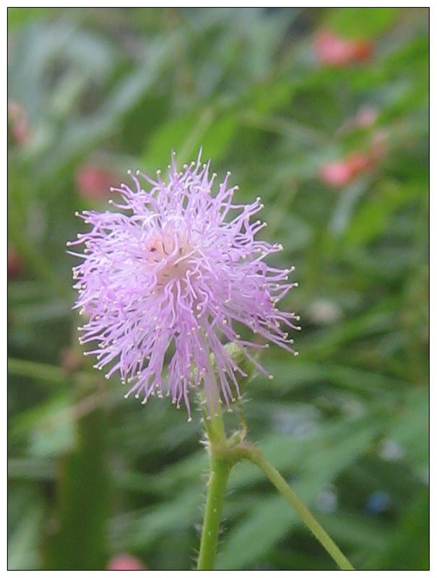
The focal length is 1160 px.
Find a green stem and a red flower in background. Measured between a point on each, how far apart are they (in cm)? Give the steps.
Green stem: pixel (295, 503), depth ≈ 9.4 cm
Red flower in background: pixel (353, 164), depth ≈ 19.0 cm
Difference in the image plane ≈ 4.1 cm
Depth difference = 19.0 - 9.4 = 9.6 cm
Total distance = √(difference in the image plane² + depth difference²) = √(4.1² + 9.6²) = 10.4 cm
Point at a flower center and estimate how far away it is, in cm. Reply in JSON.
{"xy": [168, 254], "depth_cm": 9.8}
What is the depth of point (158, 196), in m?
0.099
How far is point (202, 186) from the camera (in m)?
0.098
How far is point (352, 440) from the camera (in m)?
0.154
